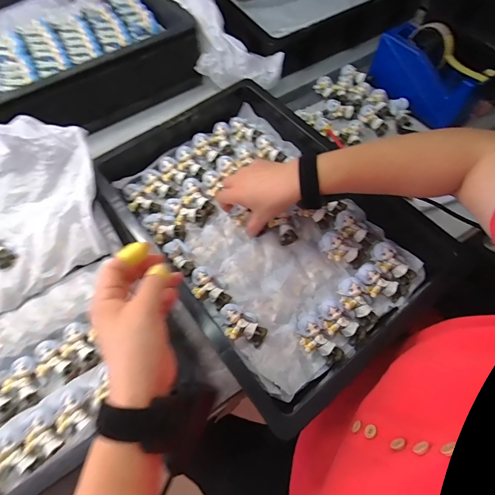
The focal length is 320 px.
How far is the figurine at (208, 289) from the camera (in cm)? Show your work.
Edges: (192, 271), (223, 306)
Real size ≈ 6.4 cm
Size in pixels = √((223 − 192)² + (306 − 271)²) = 47 px
Distance from the camera = focal length × real size ÷ size in pixels = 320 × 6.4 ÷ 47 = 43.6 cm
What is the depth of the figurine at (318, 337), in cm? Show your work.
Edges: (300, 318), (333, 364)
Real size ≈ 7.0 cm
Size in pixels = √((333 − 300)² + (364 − 318)²) = 57 px
Distance from the camera = focal length × real size ÷ size in pixels = 320 × 7.0 ÷ 57 = 39.3 cm
